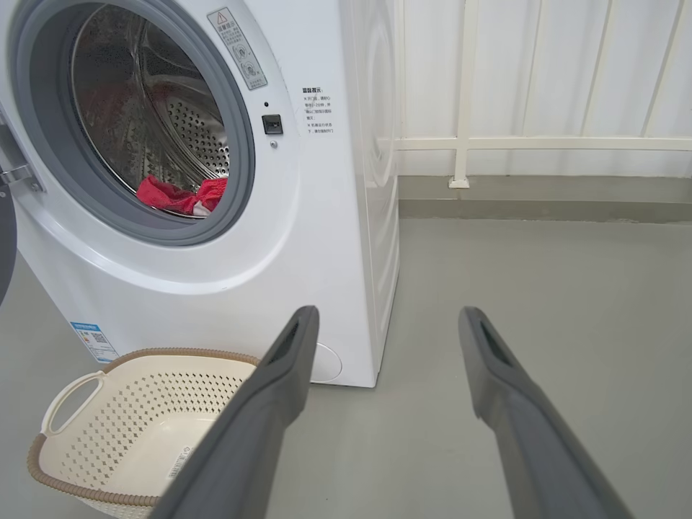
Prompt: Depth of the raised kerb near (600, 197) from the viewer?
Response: Around 100.2 centimeters.

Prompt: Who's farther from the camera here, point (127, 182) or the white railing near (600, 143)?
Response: The white railing near (600, 143).

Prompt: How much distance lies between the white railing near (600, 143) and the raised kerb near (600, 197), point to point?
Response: Around 16.2 centimeters.

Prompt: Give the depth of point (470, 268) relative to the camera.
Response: Around 86.7 centimeters.

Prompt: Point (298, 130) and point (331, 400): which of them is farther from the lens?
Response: Point (331, 400).

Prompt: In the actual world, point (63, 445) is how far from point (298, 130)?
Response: Around 50.6 centimeters.

